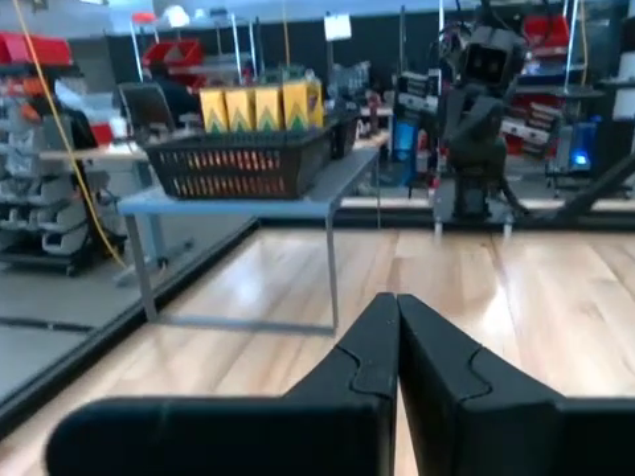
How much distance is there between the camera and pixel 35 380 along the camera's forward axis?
37.5 centimetres

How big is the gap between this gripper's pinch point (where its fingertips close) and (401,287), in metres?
0.41

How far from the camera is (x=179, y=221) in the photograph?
3.56m

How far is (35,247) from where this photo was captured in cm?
279.1

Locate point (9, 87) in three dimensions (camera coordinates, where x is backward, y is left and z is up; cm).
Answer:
(-237.8, 159.1, 78.1)

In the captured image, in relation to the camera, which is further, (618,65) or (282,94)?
(618,65)

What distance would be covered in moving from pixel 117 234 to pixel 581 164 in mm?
3623

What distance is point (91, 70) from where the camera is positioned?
4764mm

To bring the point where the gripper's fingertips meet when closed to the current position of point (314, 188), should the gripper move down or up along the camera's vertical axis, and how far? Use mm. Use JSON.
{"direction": "up", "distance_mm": 70}

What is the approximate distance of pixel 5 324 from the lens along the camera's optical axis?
7.365 feet

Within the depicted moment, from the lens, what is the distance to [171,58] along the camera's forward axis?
4.67m

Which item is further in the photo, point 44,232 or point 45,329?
point 44,232

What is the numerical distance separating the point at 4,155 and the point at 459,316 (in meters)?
2.93

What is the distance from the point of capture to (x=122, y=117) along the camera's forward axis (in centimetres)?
261.0

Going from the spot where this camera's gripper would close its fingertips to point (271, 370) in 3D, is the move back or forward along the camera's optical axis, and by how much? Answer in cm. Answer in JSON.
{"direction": "forward", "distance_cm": 27.5}

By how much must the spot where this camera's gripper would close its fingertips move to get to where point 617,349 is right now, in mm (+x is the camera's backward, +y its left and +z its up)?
(-251, -250, -81)

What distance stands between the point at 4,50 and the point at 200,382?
2780 mm

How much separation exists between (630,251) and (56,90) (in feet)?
8.77

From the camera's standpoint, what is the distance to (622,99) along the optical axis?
3.30 meters

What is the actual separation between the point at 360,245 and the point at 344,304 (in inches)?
7.11

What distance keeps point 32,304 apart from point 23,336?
0.36m

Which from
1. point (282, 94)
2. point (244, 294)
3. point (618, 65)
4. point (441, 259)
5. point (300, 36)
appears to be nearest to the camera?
point (282, 94)

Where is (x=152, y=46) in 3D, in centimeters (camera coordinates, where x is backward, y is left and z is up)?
(-468.4, 172.0, 201.3)

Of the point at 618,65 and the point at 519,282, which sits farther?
the point at 618,65

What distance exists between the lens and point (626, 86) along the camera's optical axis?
10.144 feet

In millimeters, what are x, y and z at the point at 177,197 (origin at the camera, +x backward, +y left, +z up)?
(-417, 130, 38)

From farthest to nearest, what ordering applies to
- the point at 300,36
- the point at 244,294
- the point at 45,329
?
the point at 300,36 → the point at 45,329 → the point at 244,294
